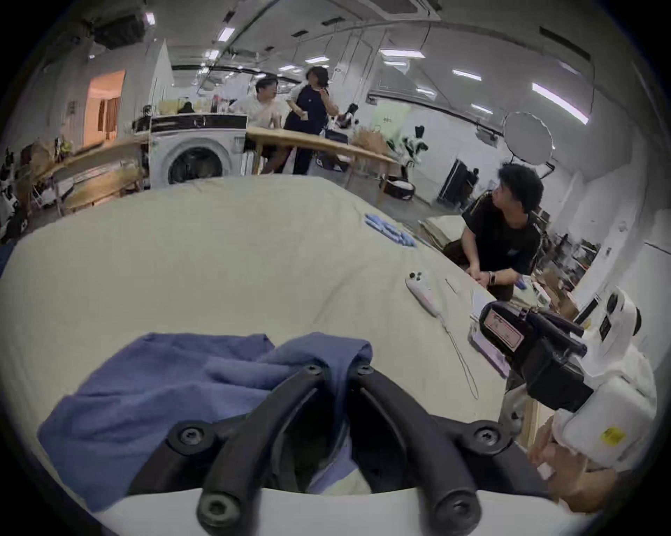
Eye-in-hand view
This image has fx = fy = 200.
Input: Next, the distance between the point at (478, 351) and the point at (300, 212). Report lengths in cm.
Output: 62.4 centimeters
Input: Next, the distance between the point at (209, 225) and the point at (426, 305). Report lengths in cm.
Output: 55.4 centimeters
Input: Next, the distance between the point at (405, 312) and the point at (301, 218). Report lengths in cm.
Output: 38.9 centimeters
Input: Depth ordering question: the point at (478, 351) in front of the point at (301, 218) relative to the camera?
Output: yes
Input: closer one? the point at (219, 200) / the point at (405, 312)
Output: the point at (405, 312)
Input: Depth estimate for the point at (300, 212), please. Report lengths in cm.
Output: 60.6 centimeters
